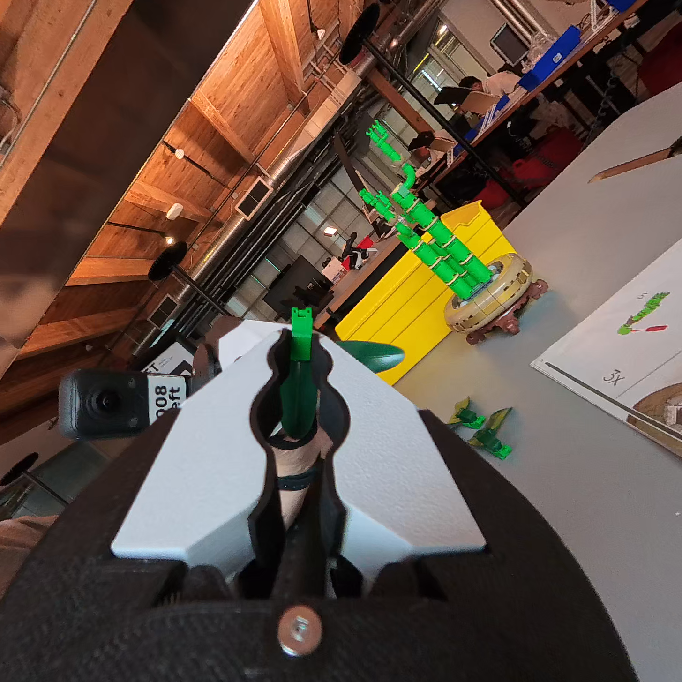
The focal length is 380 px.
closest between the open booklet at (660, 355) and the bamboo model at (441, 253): The open booklet.
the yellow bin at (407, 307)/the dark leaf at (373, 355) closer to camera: The dark leaf.
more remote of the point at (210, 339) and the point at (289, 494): The point at (289, 494).
